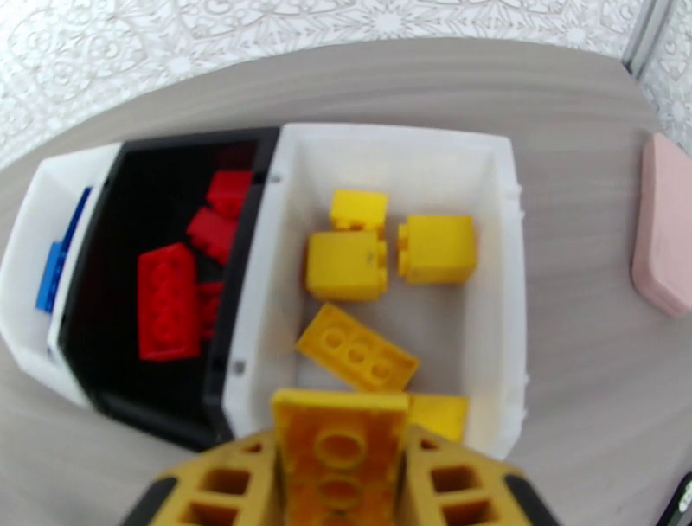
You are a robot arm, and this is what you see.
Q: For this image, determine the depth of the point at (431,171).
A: Somewhere near 0.188 m.
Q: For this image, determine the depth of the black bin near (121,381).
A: Somewhere near 0.203 m.
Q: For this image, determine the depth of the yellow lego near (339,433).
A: Somewhere near 0.067 m.
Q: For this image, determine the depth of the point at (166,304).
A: Somewhere near 0.193 m.
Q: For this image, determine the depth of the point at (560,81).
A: Somewhere near 0.274 m.
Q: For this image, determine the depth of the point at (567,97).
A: Somewhere near 0.266 m.
